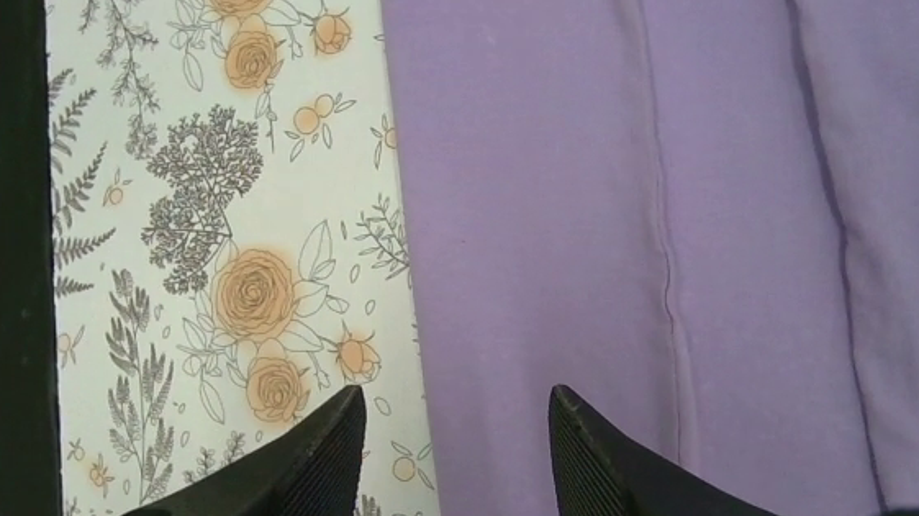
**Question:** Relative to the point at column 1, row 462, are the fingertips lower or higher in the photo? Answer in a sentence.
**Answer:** The fingertips are higher in the photo.

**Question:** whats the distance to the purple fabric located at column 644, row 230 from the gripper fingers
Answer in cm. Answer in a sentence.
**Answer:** Measured at the fingertips, my distance to the purple fabric located at column 644, row 230 is 11.6 centimetres.

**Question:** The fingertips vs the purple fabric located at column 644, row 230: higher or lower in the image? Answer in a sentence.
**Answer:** In the image, the fingertips appear lower than the purple fabric located at column 644, row 230.

